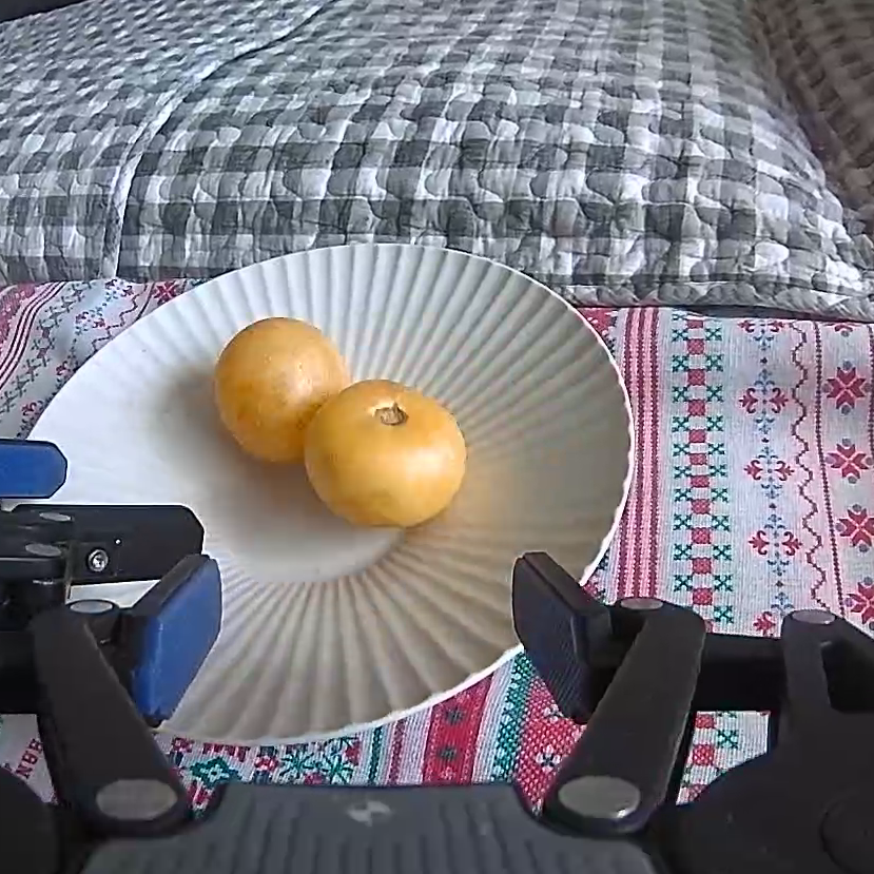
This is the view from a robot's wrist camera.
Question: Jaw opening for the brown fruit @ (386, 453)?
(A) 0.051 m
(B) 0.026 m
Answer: A

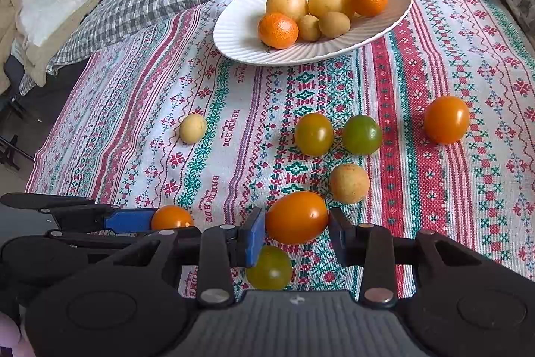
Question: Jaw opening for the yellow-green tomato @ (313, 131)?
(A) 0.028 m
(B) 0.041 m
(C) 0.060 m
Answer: A

